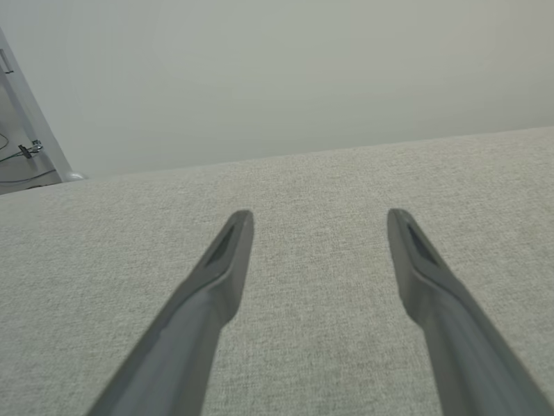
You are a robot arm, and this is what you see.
Prompt: Depth estimate for the point at (512,103), please. A rough figure will do. Tell me briefly.
Response: 52cm from the camera.

Prompt: From this vantage point, how far off is the point at (372,8)? A rough figure will do. Tell me briefly.
Response: Somewhere near 45cm.

Prompt: Measure the straight-line distance from the point at (372,8) to the point at (348,92). A rough figure will do. Tell me briefly.
Response: Just about 12cm.

Prompt: Of the point at (314,320) and the point at (348,92), which is a longer way from the camera? Tell me briefly.
Response: The point at (348,92), by depth.

Prompt: Which is closer to the camera if you compare the point at (474,34) and the point at (389,192)? Tell me briefly.
Response: The point at (389,192), by the look of it.

Prompt: So how far is the point at (530,12) from the point at (474,34)? A rough figure will do. Tell me briefly.
Response: I'd say 8cm.

